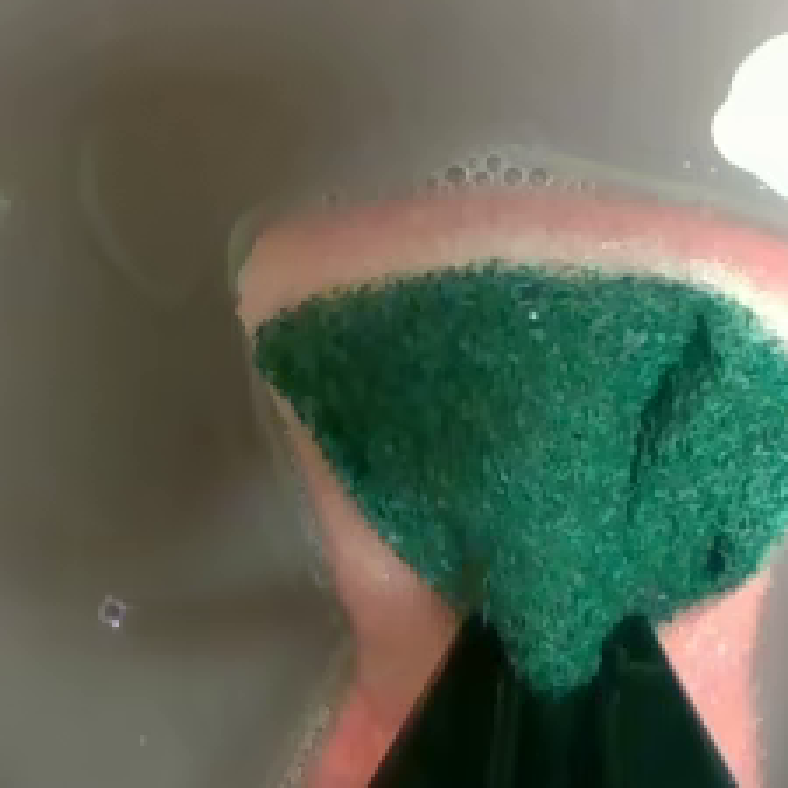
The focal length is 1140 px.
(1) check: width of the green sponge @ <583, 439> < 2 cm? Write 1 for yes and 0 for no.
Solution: 0
